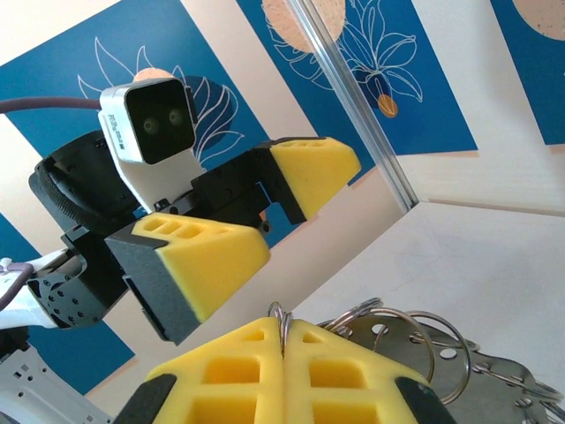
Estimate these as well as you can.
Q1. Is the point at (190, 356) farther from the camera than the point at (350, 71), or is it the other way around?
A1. The point at (350, 71).

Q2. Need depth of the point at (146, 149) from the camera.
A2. Approximately 192 mm.

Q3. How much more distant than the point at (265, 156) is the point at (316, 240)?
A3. Approximately 641 mm.

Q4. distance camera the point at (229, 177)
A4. Approximately 229 mm.

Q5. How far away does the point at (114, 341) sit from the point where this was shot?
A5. Approximately 750 mm.

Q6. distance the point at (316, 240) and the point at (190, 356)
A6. Approximately 822 mm.

